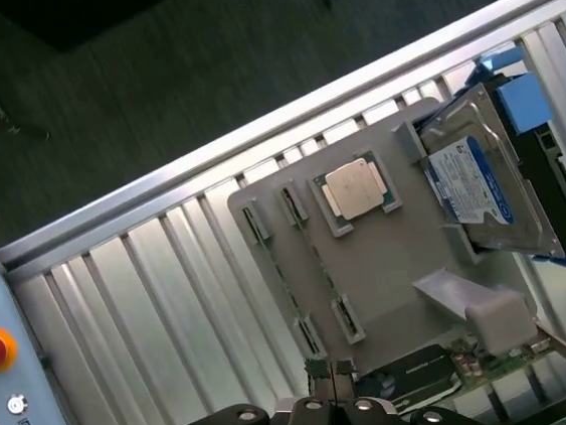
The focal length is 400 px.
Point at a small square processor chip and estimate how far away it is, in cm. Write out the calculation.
Pixel: (355, 188)
Opposite edges: (327, 202), (380, 175)
Span in the image = √((380 − 327)² + (202 − 175)²) = 59 px
True span ≈ 5.0 cm
Distance from the camera = focal length × true span ÷ span in the image = 400 × 5.0 ÷ 59 = 33.9 cm
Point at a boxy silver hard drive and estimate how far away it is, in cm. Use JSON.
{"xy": [493, 179], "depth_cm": 23.1}
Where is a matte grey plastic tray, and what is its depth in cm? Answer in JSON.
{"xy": [392, 272], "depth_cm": 34.9}
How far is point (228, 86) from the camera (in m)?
1.201
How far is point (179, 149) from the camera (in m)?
1.197
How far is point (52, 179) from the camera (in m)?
1.203
